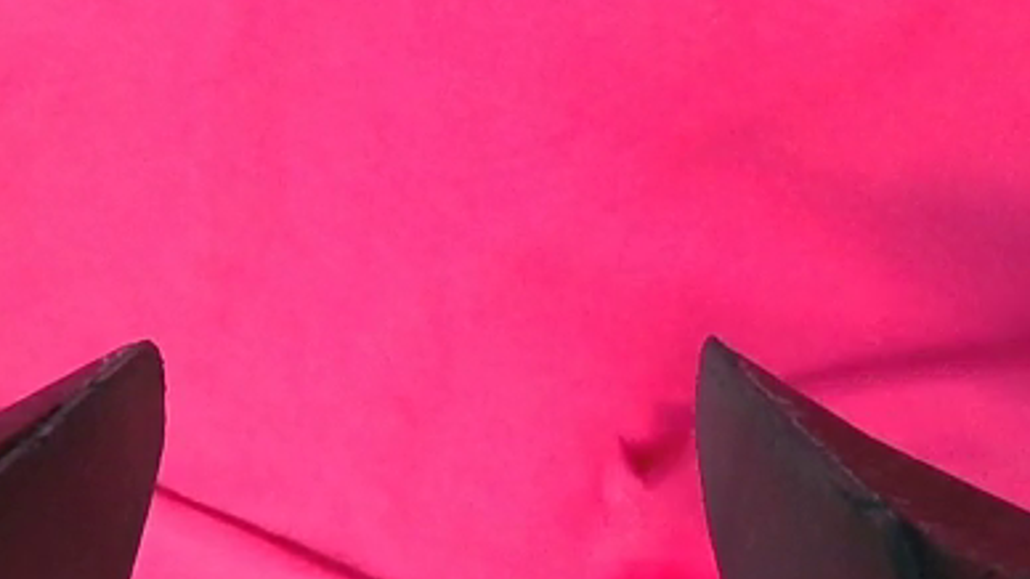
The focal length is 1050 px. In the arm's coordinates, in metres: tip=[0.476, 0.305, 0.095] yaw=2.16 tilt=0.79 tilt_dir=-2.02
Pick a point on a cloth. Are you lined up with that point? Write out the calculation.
Cloth: at (426, 19)
Going straight down, the gripper lands at: (602, 263)
Error right in the picture ≈ -0.039 m
Error up in the picture ≈ 0.048 m
Picture right, in the arm's axes = (cos(yaw), sin(yaw)) = (cos(2.16), sin(2.16)) = (-0.556, 0.831)
Picture up, in the arm's axes = (-sin(yaw), cos(yaw)) = (-0.831, -0.556)
Move = error right × picture right + error up × picture up = -0.039 × (-0.556, 0.831) + 0.048 × (-0.831, -0.556) = (-0.018, -0.059) m
New position = tip + move = (0.476, 0.305) + (-0.018, -0.059) = (0.458, 0.246) m
Length of the move = √((-0.018)² + (-0.059)²) = 0.062 m
Lined up (within 0.02 m)? 0.062 ≥ 0.02, so no
